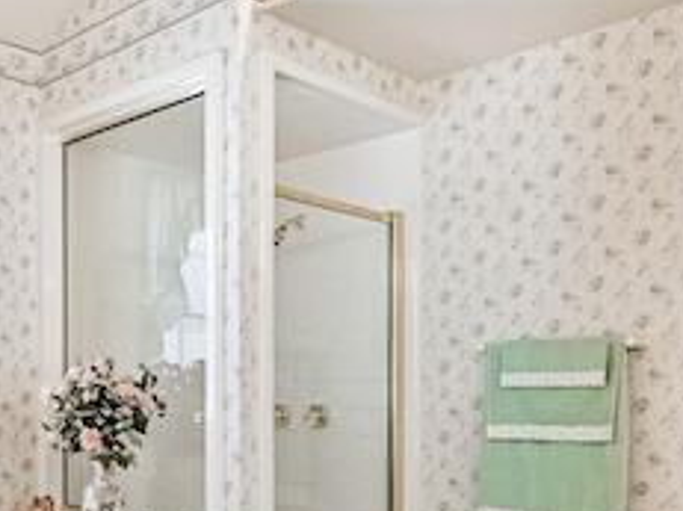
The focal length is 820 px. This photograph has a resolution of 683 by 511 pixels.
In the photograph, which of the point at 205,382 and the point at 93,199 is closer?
the point at 205,382

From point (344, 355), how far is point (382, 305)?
288 millimetres

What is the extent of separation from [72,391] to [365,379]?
1.17 metres

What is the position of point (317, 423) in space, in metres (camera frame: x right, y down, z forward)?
(-0.10, 0.62, 3.03)

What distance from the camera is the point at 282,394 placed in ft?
9.27

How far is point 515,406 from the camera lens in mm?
3024

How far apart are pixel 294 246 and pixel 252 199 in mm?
399

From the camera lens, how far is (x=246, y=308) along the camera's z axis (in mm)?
2571

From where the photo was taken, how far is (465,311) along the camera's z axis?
327 centimetres

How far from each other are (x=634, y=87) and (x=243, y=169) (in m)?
1.29

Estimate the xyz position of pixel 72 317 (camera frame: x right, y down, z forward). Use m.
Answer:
(-1.07, 0.24, 3.11)

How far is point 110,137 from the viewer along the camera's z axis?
312cm

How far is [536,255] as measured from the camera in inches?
123

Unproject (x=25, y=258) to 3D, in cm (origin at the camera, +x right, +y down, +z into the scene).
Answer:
(-126, 0, 309)

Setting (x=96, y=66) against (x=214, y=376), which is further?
(x=96, y=66)

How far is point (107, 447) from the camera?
8.54 feet

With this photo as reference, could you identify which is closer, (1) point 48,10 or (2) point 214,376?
(2) point 214,376

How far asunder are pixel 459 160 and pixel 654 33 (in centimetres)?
70

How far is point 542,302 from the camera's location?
311 centimetres

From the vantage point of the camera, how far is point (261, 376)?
8.48ft

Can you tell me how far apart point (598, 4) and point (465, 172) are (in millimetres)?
680
